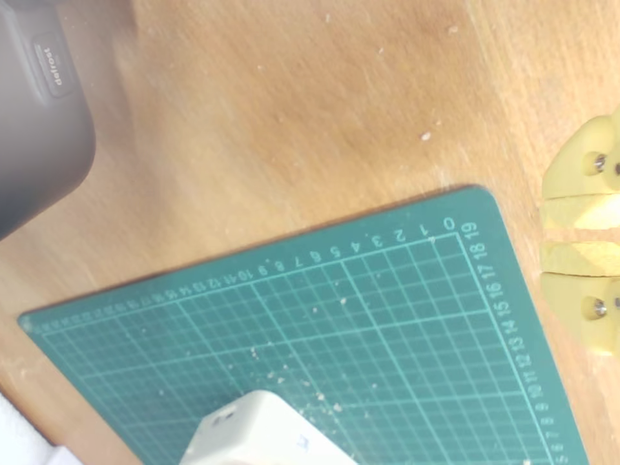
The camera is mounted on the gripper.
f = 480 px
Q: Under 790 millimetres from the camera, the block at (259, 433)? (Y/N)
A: Y
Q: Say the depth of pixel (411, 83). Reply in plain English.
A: 240 millimetres, roughly.
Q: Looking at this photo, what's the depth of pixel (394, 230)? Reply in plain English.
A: Roughly 282 millimetres.
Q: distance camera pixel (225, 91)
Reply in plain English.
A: Roughly 271 millimetres.
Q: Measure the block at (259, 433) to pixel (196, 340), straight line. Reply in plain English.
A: About 90 millimetres.
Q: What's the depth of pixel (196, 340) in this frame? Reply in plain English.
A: I'd say 394 millimetres.
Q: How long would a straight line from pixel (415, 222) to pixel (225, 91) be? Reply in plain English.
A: roughly 131 millimetres
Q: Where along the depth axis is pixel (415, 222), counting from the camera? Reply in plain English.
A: About 275 millimetres.
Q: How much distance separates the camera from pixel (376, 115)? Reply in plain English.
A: Approximately 253 millimetres.
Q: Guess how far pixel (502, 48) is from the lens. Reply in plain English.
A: Depth: 220 millimetres.
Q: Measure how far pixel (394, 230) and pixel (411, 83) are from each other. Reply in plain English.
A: Close to 83 millimetres.
